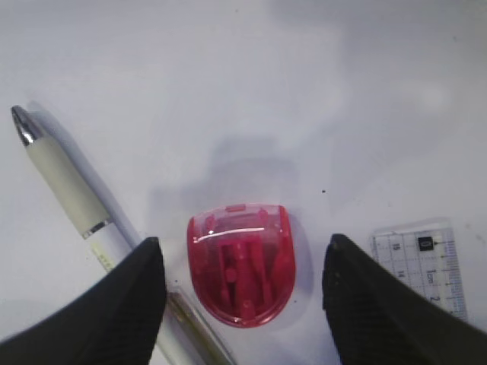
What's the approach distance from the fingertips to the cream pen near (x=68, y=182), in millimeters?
25 mm along the approach axis.
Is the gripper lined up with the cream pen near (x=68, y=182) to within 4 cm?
no
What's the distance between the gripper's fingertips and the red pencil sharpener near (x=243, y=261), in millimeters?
Estimated at 12 mm.
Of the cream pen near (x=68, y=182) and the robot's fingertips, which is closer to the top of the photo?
The cream pen near (x=68, y=182) is nearer the top of the photo than the robot's fingertips.
